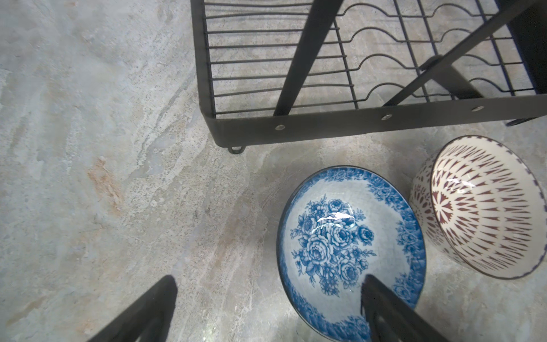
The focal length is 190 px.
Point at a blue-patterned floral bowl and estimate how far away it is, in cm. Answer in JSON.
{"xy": [350, 233], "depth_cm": 18.3}
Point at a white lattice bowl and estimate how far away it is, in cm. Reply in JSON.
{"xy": [477, 200], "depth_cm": 20.5}
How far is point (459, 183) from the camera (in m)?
0.211
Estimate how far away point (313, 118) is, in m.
0.149
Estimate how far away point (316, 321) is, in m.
0.139
